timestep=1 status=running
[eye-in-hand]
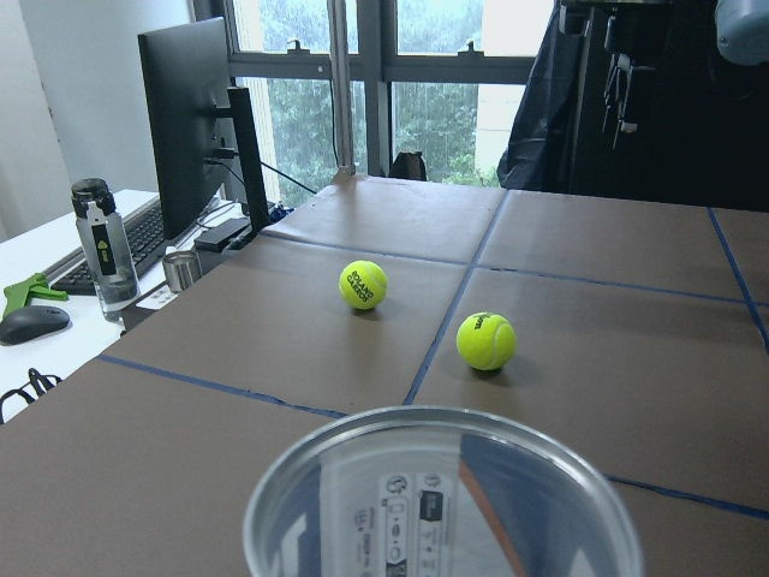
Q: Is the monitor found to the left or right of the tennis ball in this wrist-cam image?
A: left
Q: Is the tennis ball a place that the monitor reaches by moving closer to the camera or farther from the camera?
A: closer
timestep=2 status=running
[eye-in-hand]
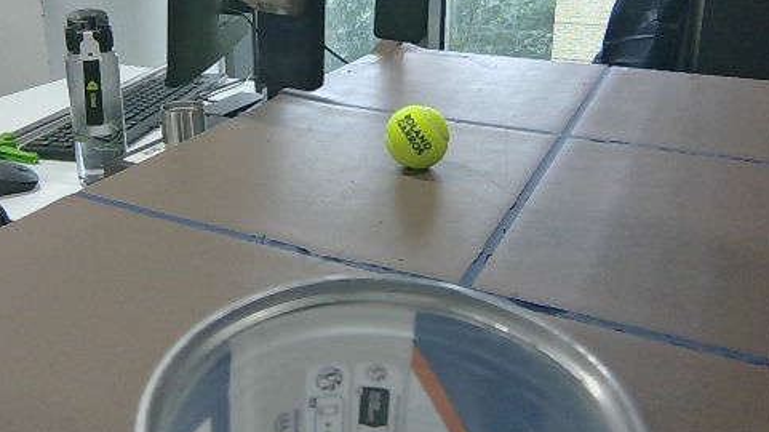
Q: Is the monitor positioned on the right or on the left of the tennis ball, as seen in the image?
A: left
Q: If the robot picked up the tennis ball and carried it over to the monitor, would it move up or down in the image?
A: up
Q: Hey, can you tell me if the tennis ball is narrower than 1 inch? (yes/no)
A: no
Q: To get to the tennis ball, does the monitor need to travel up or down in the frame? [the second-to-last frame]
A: down
